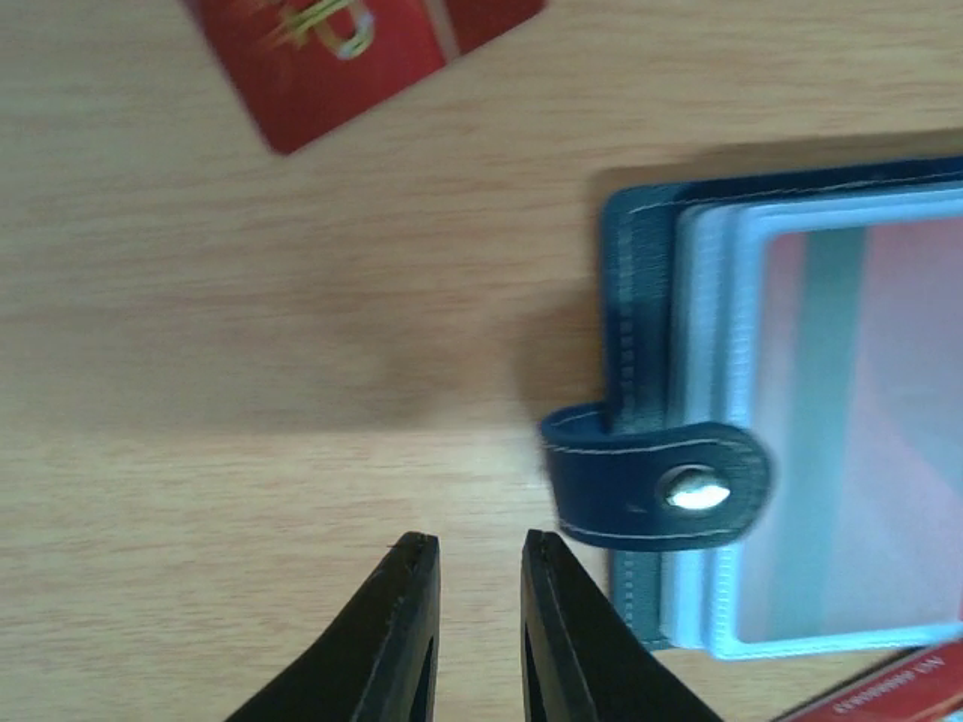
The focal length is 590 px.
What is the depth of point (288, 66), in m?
0.10
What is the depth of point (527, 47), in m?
0.10
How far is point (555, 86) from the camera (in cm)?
10.0
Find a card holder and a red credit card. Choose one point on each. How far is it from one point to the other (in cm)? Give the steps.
Card holder: at (697, 294), depth ≈ 10.2 cm
Red credit card: at (309, 63), depth ≈ 9.8 cm
Gap across the image ≈ 7.7 cm
Depth gap = 10.2 - 9.8 = 0.4 cm
Distance = √(gap across the image² + depth gap²) = √(7.7² + 0.4²) = 7.7 cm
